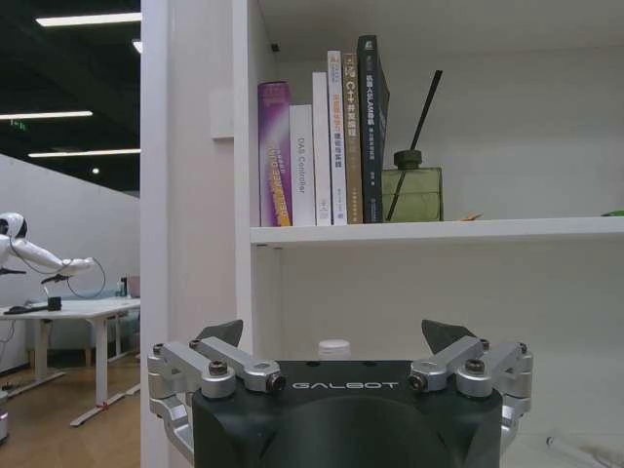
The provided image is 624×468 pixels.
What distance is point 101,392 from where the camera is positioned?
2.800 m

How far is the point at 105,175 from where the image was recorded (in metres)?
6.255

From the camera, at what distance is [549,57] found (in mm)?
673

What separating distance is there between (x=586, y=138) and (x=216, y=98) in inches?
26.31

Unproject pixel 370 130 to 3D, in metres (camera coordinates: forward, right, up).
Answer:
(0.502, 0.076, 0.144)

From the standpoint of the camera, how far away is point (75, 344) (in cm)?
382.2

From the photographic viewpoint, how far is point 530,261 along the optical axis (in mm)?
660

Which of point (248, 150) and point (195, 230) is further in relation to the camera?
point (195, 230)

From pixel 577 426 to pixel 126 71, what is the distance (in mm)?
6014

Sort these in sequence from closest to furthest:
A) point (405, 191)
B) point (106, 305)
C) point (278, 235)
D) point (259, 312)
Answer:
point (278, 235) < point (259, 312) < point (405, 191) < point (106, 305)

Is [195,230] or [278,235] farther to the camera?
[195,230]

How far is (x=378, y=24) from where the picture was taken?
596 mm

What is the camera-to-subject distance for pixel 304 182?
508 mm

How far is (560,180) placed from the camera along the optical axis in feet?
2.182

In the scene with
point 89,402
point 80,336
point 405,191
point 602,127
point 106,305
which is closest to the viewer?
point 405,191

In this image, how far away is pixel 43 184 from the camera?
4109mm

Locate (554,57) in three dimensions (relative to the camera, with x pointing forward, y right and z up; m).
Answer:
(0.673, 0.431, 0.325)

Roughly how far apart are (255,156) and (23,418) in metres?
3.211

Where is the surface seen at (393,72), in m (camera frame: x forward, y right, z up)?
(0.692, 0.148, 0.303)

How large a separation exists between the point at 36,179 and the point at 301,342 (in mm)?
4508

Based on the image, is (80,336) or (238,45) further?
(80,336)

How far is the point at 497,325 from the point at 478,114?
1.222 feet

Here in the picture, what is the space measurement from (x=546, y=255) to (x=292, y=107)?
0.500 metres
